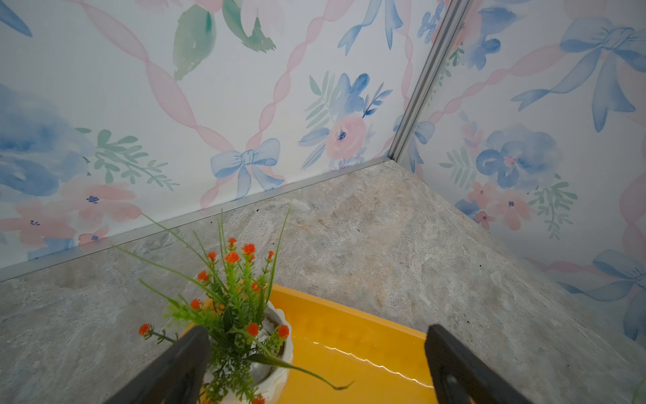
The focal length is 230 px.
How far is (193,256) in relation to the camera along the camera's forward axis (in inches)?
14.14

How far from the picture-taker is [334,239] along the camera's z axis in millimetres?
439

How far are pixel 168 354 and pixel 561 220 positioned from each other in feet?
2.32

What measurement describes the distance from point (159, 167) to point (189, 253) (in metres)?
0.14

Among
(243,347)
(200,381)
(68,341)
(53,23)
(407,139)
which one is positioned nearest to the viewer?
(200,381)

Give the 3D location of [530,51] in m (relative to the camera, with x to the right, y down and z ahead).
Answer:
(0.428, -0.291, 0.455)

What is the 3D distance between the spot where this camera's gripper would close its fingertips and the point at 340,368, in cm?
24.0

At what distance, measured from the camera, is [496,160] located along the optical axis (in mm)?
550

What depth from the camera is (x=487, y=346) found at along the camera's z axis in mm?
347

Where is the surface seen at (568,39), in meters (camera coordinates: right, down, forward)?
(0.457, -0.285, 0.413)

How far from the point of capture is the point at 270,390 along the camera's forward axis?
20.5 cm

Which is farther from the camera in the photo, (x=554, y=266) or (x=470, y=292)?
(x=554, y=266)

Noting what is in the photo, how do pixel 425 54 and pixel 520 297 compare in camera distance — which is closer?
pixel 520 297

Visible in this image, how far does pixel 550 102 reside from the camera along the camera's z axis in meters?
0.45

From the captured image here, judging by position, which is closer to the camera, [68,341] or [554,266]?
[68,341]

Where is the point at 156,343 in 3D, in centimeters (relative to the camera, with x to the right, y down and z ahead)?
(-19.6, 15.6, 27.2)

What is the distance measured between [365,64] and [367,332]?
478 mm

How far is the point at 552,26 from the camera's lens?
42.3 centimetres

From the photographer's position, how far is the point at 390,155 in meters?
0.76

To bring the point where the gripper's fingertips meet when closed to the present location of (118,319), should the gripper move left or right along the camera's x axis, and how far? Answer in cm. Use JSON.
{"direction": "left", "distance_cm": 25.0}

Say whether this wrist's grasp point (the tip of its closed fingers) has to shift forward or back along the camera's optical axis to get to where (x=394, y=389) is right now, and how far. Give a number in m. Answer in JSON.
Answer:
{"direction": "forward", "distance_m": 0.186}

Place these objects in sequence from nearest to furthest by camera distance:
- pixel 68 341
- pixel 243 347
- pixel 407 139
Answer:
1. pixel 243 347
2. pixel 68 341
3. pixel 407 139

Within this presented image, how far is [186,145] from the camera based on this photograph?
0.36 meters

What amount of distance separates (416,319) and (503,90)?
0.51m

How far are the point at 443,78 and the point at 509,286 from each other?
487mm

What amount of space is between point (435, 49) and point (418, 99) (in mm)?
113

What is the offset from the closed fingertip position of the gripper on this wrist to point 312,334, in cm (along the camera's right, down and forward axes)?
(-0.8, 10.9, 20.6)
